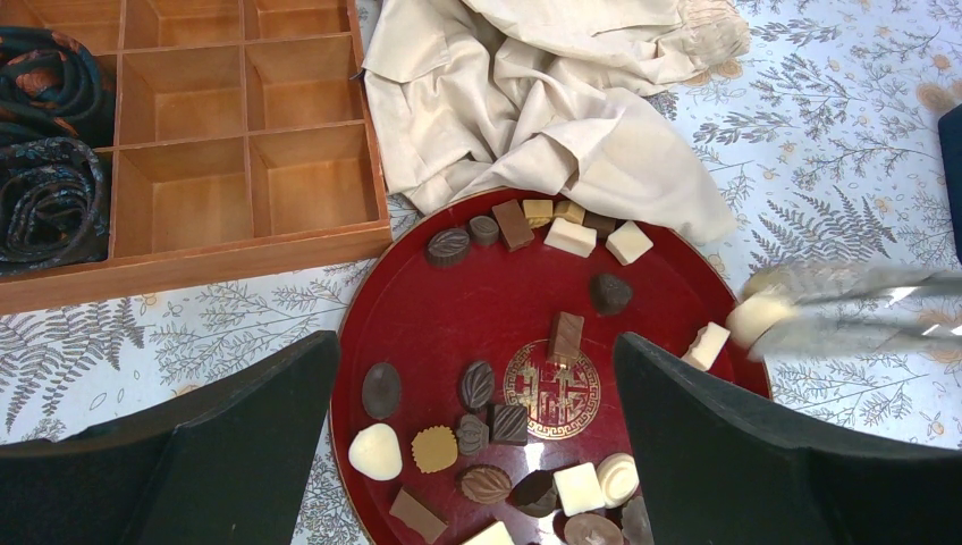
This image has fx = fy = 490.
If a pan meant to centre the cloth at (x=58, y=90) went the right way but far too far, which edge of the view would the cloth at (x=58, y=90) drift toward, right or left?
right
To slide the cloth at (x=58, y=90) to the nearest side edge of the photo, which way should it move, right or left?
left
